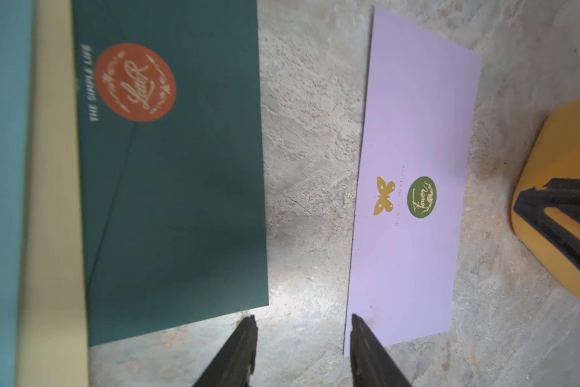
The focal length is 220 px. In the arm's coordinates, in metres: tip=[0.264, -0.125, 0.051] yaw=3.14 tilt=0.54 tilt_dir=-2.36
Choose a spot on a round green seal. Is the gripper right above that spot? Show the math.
Round green seal: pixel (422, 190)
Where the gripper would land: (279, 281)
Gap right in the picture ~ 0.113 m
Gap up in the picture ~ 0.048 m
Picture right, in the arm's axes = (cos(yaw), sin(yaw)) = (cos(3.14), sin(3.14)) = (-1.000, 0.002)
Picture up, in the arm's axes = (-sin(yaw), cos(yaw)) = (-0.002, -1.000)
Move = gap right * picture right + gap up * picture up = 0.113 * (-1.000, 0.002) + 0.048 * (-0.002, -1.000) = (-0.113, -0.048) m
New position = tip + move = (0.264, -0.125) + (-0.113, -0.048) = (0.151, -0.173) m
Length of the move = sqrt((-0.113)**2 + (-0.048)**2) = 0.123 m
Lined up (within 0.02 m)? 0.123 >= 0.02, so no
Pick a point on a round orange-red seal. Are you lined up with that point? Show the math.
Round orange-red seal: pixel (135, 84)
Where the gripper would land: (279, 281)
Gap right in the picture ~ -0.064 m
Gap up in the picture ~ 0.097 m
Picture right, in the arm's axes = (cos(yaw), sin(yaw)) = (cos(3.14), sin(3.14)) = (-1.000, 0.002)
Picture up, in the arm's axes = (-sin(yaw), cos(yaw)) = (-0.002, -1.000)
Move = gap right * picture right + gap up * picture up = -0.064 * (-1.000, 0.002) + 0.097 * (-0.002, -1.000) = (0.064, -0.097) m
New position = tip + move = (0.264, -0.125) + (0.064, -0.097) = (0.328, -0.222) m
Length of the move = sqrt(0.064**2 + (-0.097)**2) = 0.116 m
Lined up (within 0.02 m)? 0.116 >= 0.02, so no
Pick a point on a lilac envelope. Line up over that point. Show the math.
Lilac envelope: pixel (424, 73)
Where the gripper would land: (279, 281)
Gap right in the picture ~ 0.107 m
Gap up in the picture ~ 0.126 m
Picture right, in the arm's axes = (cos(yaw), sin(yaw)) = (cos(3.14), sin(3.14)) = (-1.000, 0.002)
Picture up, in the arm's axes = (-sin(yaw), cos(yaw)) = (-0.002, -1.000)
Move = gap right * picture right + gap up * picture up = 0.107 * (-1.000, 0.002) + 0.126 * (-0.002, -1.000) = (-0.107, -0.126) m
New position = tip + move = (0.264, -0.125) + (-0.107, -0.126) = (0.157, -0.251) m
Length of the move = sqrt((-0.107)**2 + (-0.126)**2) = 0.165 m
Lined up before the move (within 0.02 m)? 0.165 >= 0.02, so no
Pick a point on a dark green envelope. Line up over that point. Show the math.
Dark green envelope: pixel (172, 172)
Where the gripper would land: (279, 281)
Gap right in the picture ~ -0.052 m
Gap up in the picture ~ 0.061 m
Picture right, in the arm's axes = (cos(yaw), sin(yaw)) = (cos(3.14), sin(3.14)) = (-1.000, 0.002)
Picture up, in the arm's axes = (-sin(yaw), cos(yaw)) = (-0.002, -1.000)
Move = gap right * picture right + gap up * picture up = -0.052 * (-1.000, 0.002) + 0.061 * (-0.002, -1.000) = (0.052, -0.061) m
New position = tip + move = (0.264, -0.125) + (0.052, -0.061) = (0.316, -0.186) m
Length of the move = sqrt(0.052**2 + (-0.061)**2) = 0.080 m
Lined up before the move (within 0.02 m)? 0.080 >= 0.02, so no
